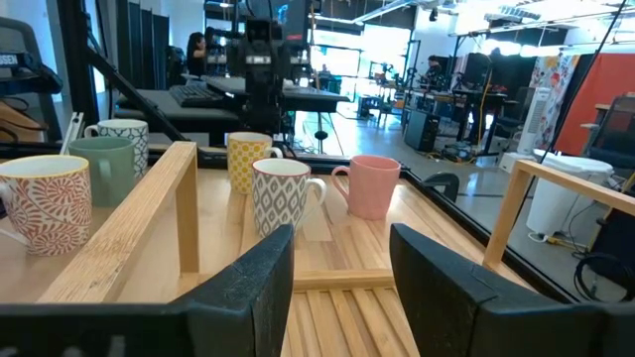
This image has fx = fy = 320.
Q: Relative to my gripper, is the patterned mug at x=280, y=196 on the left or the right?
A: left
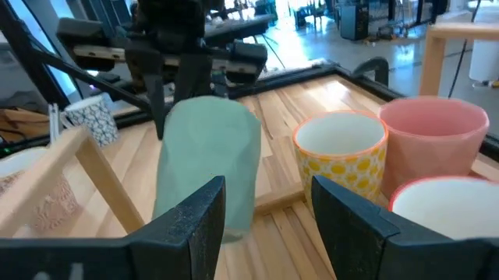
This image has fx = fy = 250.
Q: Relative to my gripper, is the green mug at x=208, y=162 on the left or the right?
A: left
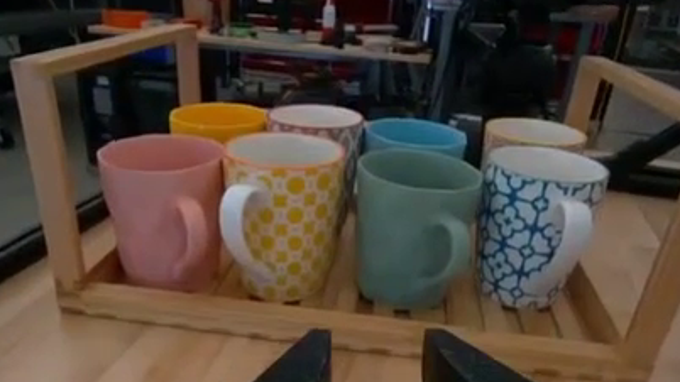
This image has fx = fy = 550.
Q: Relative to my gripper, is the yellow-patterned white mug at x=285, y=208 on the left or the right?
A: left
